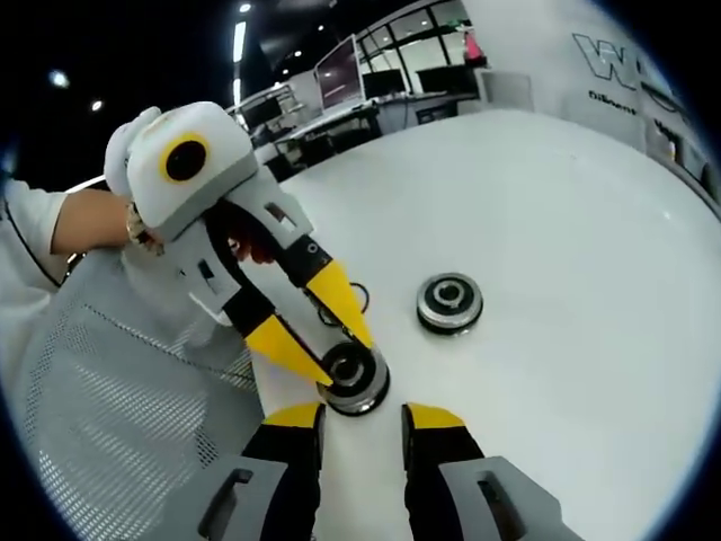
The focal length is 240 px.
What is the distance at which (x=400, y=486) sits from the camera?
0.090 metres

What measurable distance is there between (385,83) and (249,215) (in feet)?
9.317

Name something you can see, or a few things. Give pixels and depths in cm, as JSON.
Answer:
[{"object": "wheel", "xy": [354, 379], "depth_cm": 12.0}]

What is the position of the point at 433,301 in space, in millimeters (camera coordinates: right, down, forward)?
(43, 8, 141)

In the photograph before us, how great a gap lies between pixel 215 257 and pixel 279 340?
5.9 centimetres

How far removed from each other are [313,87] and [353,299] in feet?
16.822

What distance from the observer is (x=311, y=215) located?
324mm

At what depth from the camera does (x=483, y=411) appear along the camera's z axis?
0.104m

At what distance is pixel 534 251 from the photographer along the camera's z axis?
16.4cm

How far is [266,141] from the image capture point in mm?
2960

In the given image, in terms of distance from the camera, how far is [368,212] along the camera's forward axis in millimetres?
279

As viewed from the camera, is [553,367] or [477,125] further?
[477,125]

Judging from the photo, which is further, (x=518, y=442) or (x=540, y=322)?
(x=540, y=322)

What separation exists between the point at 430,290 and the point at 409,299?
2.8cm

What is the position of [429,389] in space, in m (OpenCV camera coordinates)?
(0.038, 0.058, 0.123)

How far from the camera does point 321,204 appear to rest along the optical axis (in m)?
0.341

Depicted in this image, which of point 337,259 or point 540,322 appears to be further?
point 337,259

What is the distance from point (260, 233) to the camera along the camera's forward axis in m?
0.124
